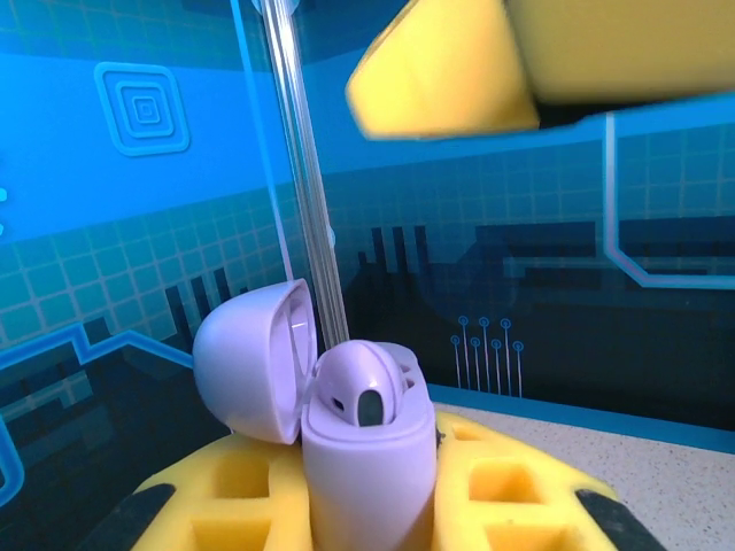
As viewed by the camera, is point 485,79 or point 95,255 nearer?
point 485,79

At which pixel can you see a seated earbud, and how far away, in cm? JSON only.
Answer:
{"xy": [366, 402], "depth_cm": 6.2}

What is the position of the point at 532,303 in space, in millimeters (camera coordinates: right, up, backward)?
(260, -45, -704)

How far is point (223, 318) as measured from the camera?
6.7 centimetres

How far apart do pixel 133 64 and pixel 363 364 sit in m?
0.66

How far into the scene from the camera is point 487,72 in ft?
0.43

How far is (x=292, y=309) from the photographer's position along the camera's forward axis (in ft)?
0.27

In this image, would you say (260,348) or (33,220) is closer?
(260,348)

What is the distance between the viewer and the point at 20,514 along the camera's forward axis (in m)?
0.48

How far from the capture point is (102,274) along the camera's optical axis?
551 mm

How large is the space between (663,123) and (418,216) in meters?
0.36

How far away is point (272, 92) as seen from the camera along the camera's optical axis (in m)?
0.78

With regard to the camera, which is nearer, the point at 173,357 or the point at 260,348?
the point at 260,348

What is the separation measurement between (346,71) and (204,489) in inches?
30.65

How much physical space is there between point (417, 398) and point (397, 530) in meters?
0.02

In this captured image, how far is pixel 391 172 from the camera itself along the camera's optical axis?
2.503ft

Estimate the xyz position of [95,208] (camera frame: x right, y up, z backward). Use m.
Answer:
(-0.333, 0.082, -0.544)

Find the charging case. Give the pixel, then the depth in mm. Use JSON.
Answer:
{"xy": [368, 460], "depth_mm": 58}

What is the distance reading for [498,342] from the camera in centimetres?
75.5
